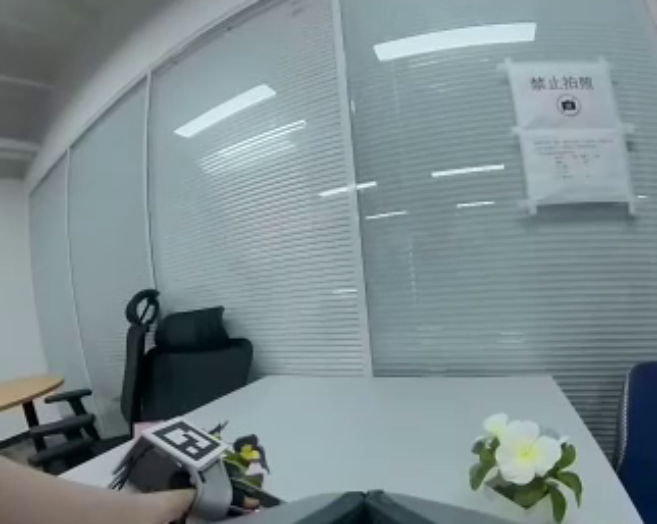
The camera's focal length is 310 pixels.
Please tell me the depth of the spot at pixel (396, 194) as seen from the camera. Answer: The camera is 98.1 cm from the spot at pixel (396, 194).
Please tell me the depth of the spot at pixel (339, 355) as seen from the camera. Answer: The camera is 101.9 cm from the spot at pixel (339, 355).
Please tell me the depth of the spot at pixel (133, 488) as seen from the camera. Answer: The camera is 20.7 cm from the spot at pixel (133, 488).
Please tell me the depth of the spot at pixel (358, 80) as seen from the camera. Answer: The camera is 106.6 cm from the spot at pixel (358, 80).
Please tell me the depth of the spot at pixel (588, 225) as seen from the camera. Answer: The camera is 72.2 cm from the spot at pixel (588, 225).
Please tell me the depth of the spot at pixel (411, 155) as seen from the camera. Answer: The camera is 96.9 cm from the spot at pixel (411, 155).
